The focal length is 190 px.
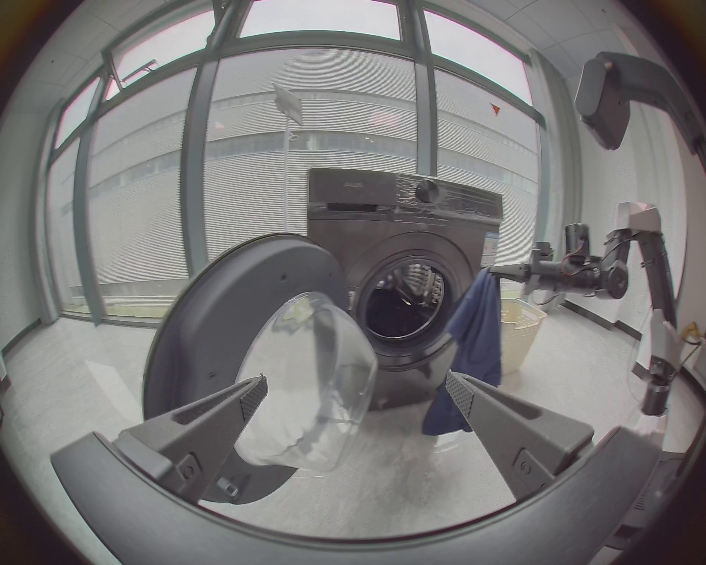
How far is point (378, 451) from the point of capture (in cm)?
51.4

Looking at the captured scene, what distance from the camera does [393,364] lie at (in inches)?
23.67

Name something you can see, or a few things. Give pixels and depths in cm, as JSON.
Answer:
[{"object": "open door", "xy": [242, 330], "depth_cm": 16.8}]

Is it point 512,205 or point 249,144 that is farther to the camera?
point 512,205

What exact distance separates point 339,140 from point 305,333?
1224mm

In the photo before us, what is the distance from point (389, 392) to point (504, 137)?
6.796 ft

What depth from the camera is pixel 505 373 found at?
786 mm

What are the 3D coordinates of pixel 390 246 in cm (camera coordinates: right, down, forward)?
(9.7, -9.0, 48.0)

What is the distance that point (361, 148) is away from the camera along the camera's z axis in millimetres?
1070

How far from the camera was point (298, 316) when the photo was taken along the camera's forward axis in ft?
0.84

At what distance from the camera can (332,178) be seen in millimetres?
400

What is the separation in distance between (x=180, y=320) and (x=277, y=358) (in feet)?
0.43

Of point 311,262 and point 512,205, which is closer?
point 311,262

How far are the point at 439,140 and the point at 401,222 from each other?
3.346 ft

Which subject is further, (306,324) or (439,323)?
(439,323)

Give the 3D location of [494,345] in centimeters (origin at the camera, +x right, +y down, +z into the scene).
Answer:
(28.6, 13.1, 32.0)

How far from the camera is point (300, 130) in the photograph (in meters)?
0.96

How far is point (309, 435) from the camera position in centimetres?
30.3
